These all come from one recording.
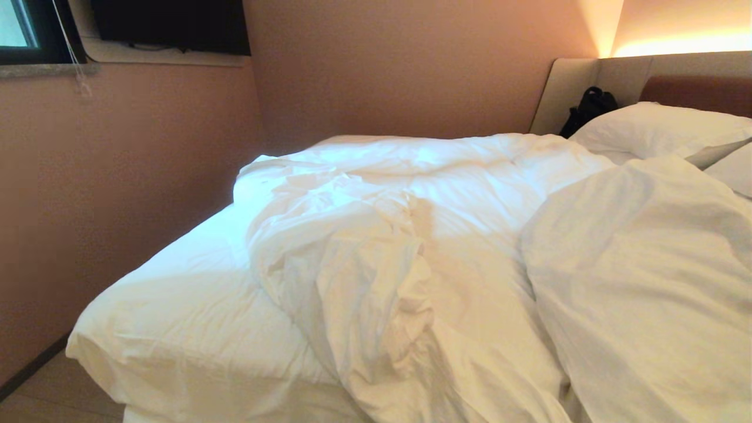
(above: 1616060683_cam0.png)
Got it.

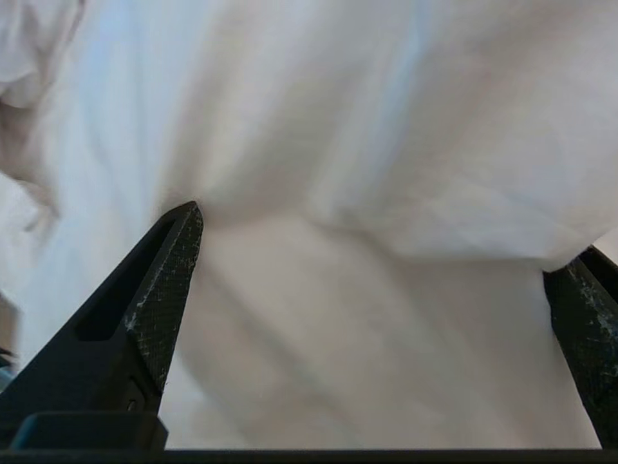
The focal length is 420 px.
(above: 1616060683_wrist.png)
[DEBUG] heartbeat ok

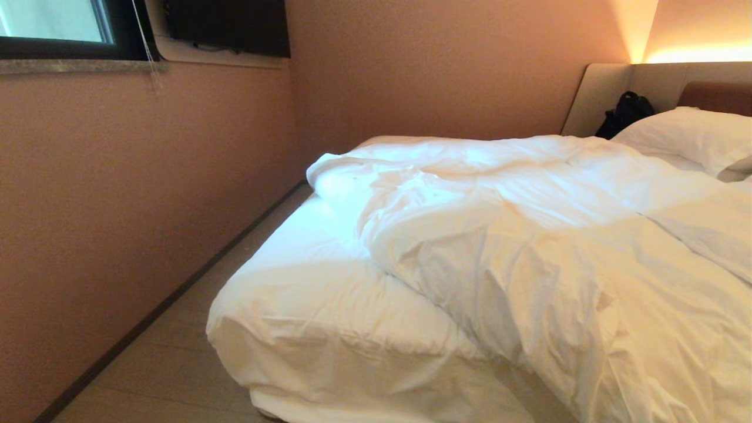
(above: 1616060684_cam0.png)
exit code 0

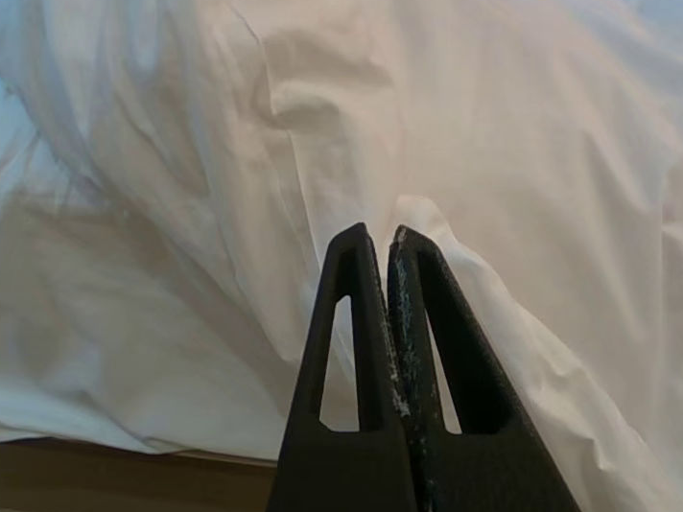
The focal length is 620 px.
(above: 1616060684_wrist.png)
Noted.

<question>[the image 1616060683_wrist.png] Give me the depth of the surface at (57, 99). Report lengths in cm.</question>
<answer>48.7 cm.</answer>
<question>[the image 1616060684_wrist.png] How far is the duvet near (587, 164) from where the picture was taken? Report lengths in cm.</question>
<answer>34.6 cm.</answer>
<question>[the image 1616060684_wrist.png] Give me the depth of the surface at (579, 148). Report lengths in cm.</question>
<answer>35.0 cm.</answer>
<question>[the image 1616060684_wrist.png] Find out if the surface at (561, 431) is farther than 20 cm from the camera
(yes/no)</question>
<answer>Yes.</answer>
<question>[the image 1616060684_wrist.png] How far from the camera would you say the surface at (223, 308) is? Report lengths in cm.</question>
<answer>43.2 cm.</answer>
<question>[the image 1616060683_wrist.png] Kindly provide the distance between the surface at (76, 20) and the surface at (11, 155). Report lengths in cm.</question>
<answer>17.4 cm.</answer>
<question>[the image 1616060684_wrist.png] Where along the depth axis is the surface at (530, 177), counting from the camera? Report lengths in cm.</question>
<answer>34.3 cm.</answer>
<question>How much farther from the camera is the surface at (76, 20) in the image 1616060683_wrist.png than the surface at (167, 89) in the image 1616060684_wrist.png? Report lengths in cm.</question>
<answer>20.5 cm.</answer>
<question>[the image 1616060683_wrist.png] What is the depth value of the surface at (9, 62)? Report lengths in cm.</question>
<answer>46.4 cm.</answer>
